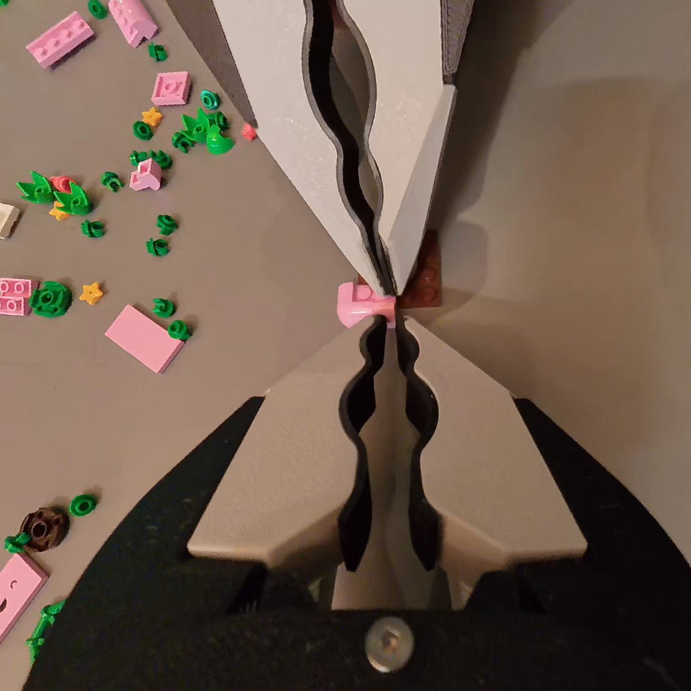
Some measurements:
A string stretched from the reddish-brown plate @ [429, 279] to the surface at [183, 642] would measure 13.4 cm.
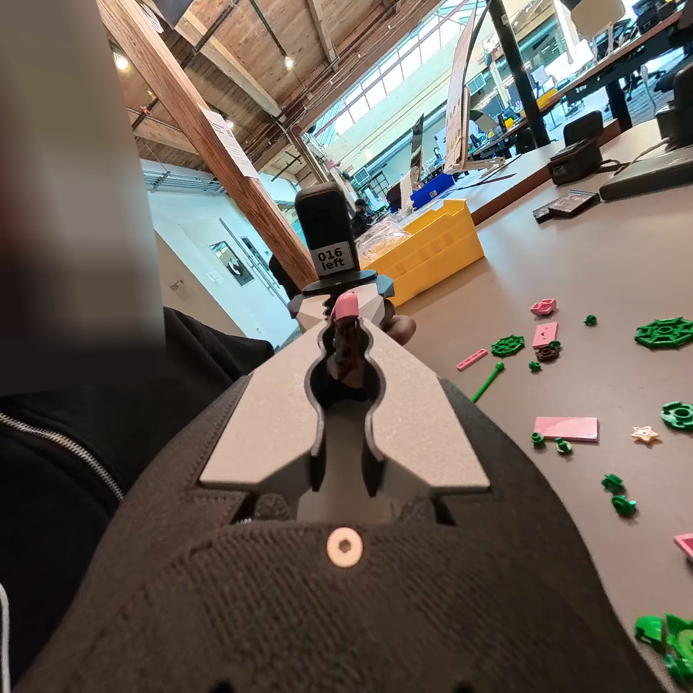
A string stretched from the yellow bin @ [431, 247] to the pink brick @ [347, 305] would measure 42.8 cm.
